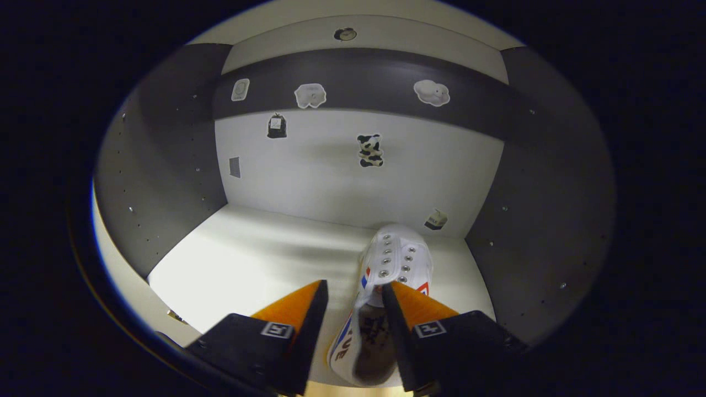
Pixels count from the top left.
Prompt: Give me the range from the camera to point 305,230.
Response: 0.270 meters

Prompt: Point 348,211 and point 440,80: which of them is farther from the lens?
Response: point 348,211

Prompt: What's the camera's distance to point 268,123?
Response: 0.221 meters

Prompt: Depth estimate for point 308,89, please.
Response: 0.189 meters

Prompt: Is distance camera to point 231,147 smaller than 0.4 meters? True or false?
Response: true

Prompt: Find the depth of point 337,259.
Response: 0.220 meters

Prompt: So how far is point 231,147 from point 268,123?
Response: 0.100 meters

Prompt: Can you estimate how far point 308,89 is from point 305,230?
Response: 0.242 meters

